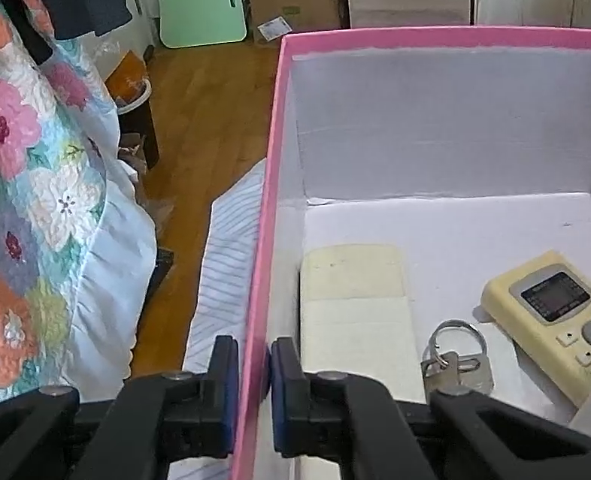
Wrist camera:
- range to the pink box at x=461, y=39: 27 cm
- est. distance the spot at x=407, y=235 to the cream flat remote at x=356, y=312: 8 cm
- depth gap the spot at x=131, y=76 vs the cream flat remote at x=356, y=312: 121 cm
- camera range to the spot at x=287, y=418: 9 cm
- distance from camera to the spot at x=120, y=183: 111 cm
- the screen at x=554, y=296 depth estimate: 25 cm
- the spot at x=303, y=306 depth (from camera): 26 cm
